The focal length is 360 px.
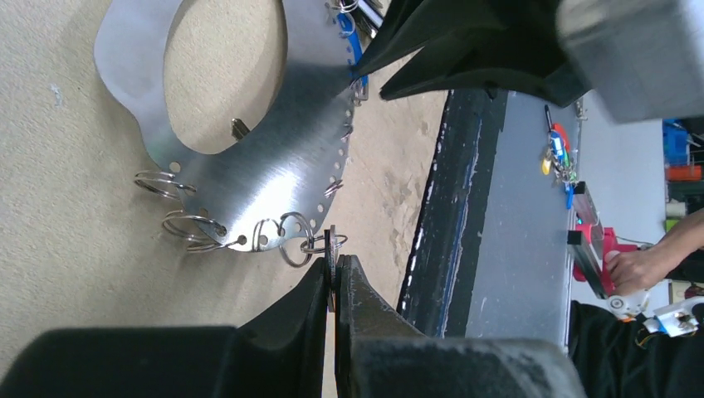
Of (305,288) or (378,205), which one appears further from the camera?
(378,205)

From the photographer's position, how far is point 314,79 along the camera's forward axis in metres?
0.21

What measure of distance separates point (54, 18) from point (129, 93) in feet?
0.10

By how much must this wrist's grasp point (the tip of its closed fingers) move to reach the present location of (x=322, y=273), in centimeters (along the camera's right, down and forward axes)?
(-0.4, 0.0, -2.7)

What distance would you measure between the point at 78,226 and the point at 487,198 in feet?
1.23

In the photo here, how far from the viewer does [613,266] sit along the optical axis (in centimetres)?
82.4

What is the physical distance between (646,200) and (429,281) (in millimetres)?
2661

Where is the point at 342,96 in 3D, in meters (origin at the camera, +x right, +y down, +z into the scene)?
(-0.010, -0.068, 0.229)

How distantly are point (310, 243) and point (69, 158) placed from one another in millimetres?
114

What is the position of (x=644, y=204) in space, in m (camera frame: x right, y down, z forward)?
(1.841, 0.014, 2.262)

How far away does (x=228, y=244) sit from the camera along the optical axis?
0.16 m

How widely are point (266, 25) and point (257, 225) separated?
0.11m

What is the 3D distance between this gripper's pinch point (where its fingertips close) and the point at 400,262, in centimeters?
14.4

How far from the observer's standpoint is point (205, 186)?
0.16m

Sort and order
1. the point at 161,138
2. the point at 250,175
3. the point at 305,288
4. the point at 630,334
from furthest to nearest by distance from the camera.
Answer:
1. the point at 630,334
2. the point at 250,175
3. the point at 161,138
4. the point at 305,288

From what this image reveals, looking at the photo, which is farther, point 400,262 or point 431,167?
point 431,167

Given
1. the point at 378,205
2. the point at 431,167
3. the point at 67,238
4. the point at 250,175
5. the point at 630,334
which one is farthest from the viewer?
the point at 630,334

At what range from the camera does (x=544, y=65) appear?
0.471ft

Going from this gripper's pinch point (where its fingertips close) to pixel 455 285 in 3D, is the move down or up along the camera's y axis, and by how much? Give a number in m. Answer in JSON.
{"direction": "down", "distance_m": 0.055}

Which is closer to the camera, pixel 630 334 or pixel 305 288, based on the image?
pixel 305 288

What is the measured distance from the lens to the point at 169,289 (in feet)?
0.50

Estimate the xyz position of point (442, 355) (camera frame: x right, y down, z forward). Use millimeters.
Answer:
(8, 14, 33)

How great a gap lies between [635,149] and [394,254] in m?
2.79

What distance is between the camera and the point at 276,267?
194 mm

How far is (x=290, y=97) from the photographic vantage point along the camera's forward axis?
198mm

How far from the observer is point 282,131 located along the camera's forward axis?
0.19 meters

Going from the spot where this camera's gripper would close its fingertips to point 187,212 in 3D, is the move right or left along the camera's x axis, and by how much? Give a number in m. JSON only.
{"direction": "left", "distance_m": 0.064}
